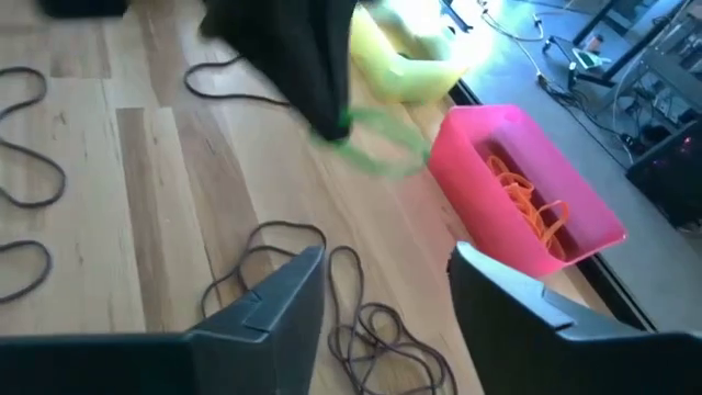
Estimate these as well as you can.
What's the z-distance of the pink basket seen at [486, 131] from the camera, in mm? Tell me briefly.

Roughly 428 millimeters.

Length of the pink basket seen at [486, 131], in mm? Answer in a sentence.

I'd guess 205 millimeters.

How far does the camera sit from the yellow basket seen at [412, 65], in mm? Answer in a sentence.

It's about 402 millimeters away.

